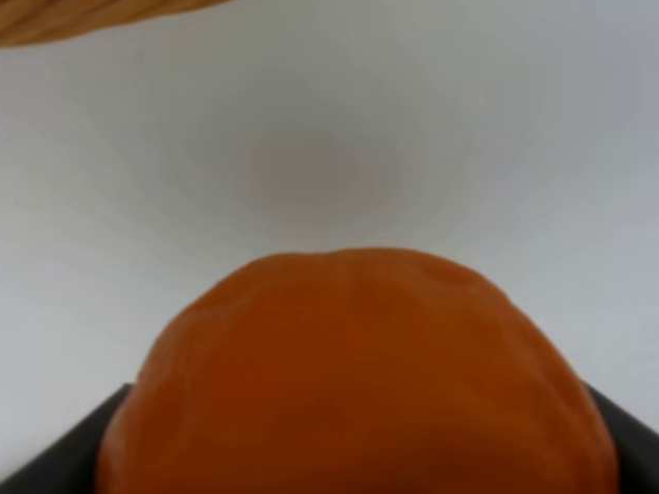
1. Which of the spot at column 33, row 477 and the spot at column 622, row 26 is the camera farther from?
the spot at column 622, row 26
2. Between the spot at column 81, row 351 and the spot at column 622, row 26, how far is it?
6.9 inches
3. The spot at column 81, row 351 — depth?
7.2 inches
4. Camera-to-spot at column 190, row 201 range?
6.8 inches
